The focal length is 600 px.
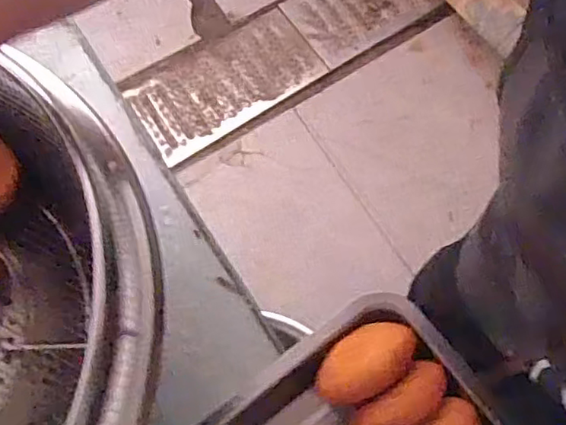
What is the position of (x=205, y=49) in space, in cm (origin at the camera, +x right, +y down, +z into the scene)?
(-19.7, -41.0, 150.6)

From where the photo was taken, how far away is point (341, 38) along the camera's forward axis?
1487mm

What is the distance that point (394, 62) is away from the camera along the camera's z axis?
1466mm

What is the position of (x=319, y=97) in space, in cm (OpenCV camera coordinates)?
(8.8, -28.0, 144.8)

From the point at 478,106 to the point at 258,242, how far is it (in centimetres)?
61.3

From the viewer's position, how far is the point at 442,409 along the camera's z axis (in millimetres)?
444

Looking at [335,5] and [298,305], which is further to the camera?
[335,5]

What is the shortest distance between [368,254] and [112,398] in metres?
0.994

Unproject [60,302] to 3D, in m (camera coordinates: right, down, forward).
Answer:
(-0.181, 0.073, 0.485)

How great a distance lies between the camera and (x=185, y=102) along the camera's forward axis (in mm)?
1444

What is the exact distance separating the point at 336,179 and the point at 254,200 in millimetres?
197

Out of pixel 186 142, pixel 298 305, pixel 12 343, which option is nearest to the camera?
pixel 12 343

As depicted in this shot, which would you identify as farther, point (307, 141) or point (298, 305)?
point (307, 141)

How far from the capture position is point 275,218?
4.467 feet

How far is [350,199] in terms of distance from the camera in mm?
1375

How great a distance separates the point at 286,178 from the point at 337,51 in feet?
1.163

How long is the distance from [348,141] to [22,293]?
1026 mm

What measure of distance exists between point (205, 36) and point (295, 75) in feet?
0.843

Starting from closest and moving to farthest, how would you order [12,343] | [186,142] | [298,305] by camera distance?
1. [12,343]
2. [298,305]
3. [186,142]

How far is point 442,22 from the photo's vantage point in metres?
1.473

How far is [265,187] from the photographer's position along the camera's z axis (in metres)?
1.383

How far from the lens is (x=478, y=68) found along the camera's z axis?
1.455 m

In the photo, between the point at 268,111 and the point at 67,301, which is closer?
the point at 67,301
